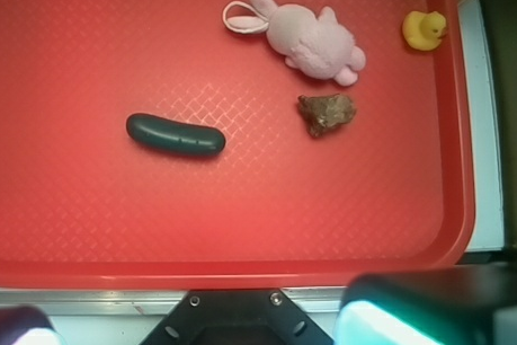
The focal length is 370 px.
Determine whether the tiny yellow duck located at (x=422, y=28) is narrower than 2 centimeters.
no
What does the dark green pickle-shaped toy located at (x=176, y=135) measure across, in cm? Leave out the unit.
2.3
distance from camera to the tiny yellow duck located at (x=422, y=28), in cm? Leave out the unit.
28.2
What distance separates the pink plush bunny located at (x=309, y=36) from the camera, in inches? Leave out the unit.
10.5
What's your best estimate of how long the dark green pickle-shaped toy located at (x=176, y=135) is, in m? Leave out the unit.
0.073
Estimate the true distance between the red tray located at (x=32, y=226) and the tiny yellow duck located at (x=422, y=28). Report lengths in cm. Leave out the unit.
34.4
